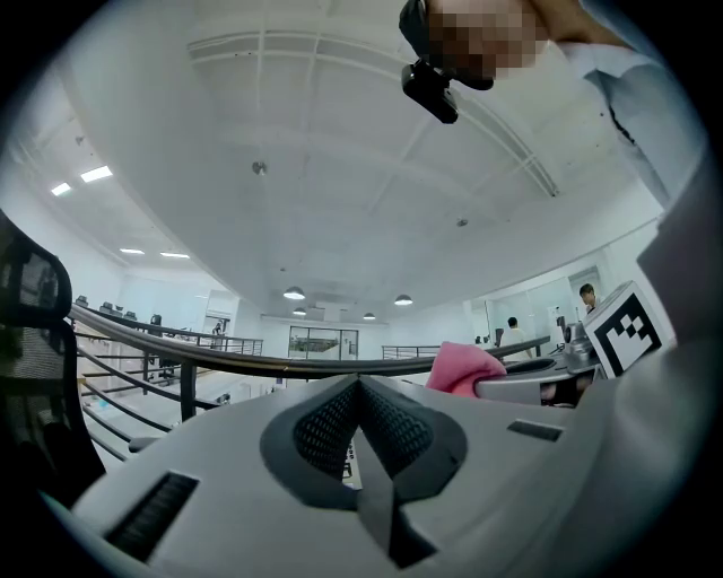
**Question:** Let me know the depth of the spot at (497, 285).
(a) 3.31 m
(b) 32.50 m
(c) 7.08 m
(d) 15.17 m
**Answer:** (a) 3.31 m

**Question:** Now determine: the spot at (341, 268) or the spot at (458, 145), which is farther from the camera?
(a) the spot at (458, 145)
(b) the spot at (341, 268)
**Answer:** (b) the spot at (341, 268)

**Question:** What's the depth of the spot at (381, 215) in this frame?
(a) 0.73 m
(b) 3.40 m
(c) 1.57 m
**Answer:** (b) 3.40 m

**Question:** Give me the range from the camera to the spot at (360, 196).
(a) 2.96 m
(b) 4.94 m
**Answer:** (a) 2.96 m

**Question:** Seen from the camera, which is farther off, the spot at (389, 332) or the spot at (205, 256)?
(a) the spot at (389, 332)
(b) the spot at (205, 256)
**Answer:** (a) the spot at (389, 332)

